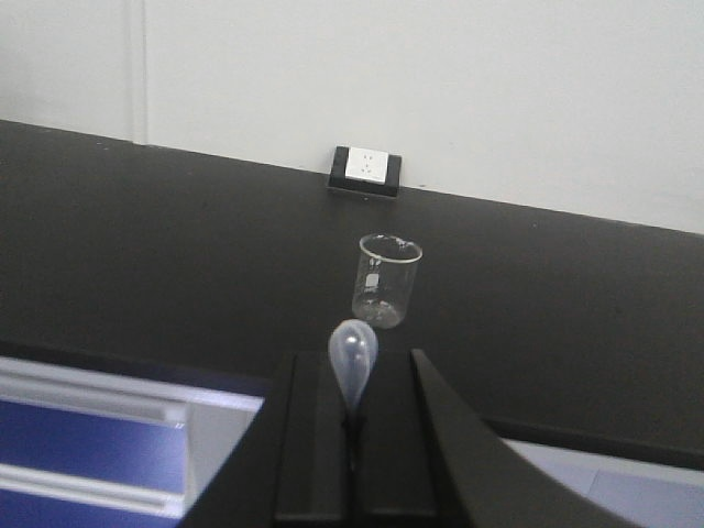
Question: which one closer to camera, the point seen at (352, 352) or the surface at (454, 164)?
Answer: The closer one is the point seen at (352, 352).

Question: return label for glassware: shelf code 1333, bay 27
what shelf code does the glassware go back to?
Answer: shelf code 1333

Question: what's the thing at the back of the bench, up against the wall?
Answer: it's a power outlet.

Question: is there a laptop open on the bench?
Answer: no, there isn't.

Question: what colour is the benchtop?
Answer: the benchtop is black.

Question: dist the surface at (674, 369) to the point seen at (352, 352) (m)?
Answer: Somewhere around 0.712 m.

